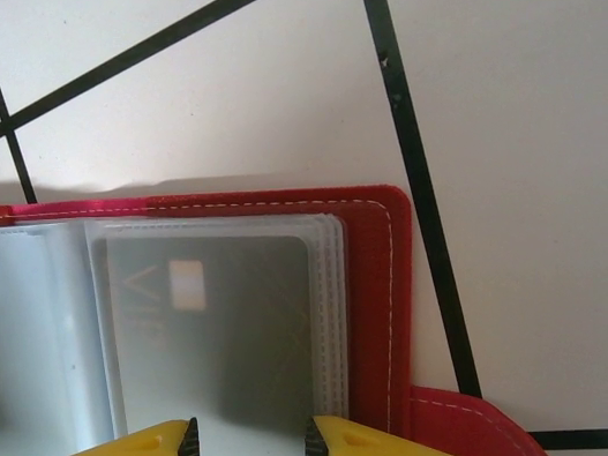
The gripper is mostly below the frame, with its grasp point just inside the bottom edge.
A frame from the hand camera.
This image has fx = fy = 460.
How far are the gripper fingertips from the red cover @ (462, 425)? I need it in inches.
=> 1.7
